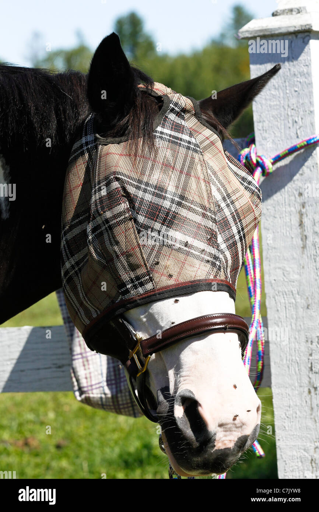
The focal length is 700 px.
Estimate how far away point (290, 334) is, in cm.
126.1
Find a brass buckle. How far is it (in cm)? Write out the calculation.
Location: (136, 357)
Endpoints: (136, 333), (140, 374)
Span in the image = √((140 - 136)² + (374 - 333)²) = 41 px
Physical span ≈ 6.0 cm
Distance = focal length × physical span / span in the image = 700 × 6.0 / 41 = 102.4 cm
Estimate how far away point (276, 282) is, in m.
1.27
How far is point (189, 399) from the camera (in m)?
0.96
